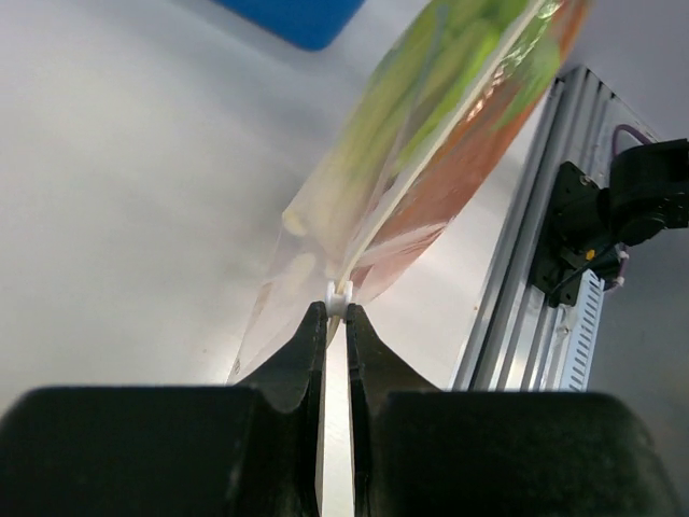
The spot at pixel 554,427 appears at a camera distance of 3.1 cm.
The spot at pixel 126,306 is at a depth of 30.9 cm.
The distance of the spot at pixel 101,193 from the spot at pixel 6,124 is about 8.1 cm.
From where the picture was taken, the spot at pixel 101,193 is about 32.2 cm away.
From the lens, the spot at pixel 102,44 is about 35.3 cm away.
Relative to the camera, the spot at pixel 106,252 sits at a depth of 31.3 cm.
Measured point to point, the spot at pixel 102,44 and the spot at pixel 106,252 are 18.4 cm apart.
